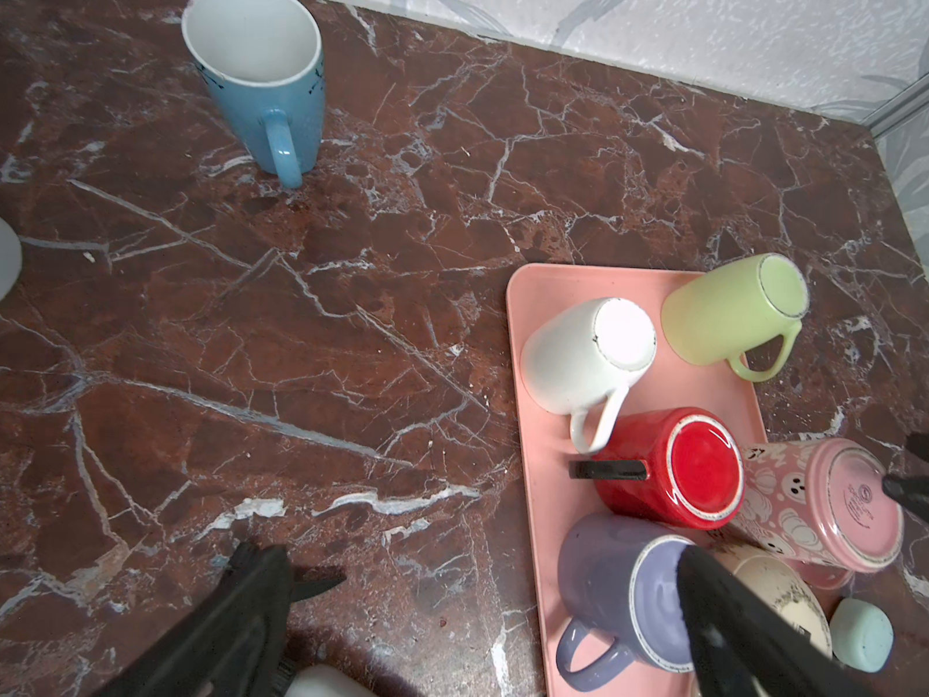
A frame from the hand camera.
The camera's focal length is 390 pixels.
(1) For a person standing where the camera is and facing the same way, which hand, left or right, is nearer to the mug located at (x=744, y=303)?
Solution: right
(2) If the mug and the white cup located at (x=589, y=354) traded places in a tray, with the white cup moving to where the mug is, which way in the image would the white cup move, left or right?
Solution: right
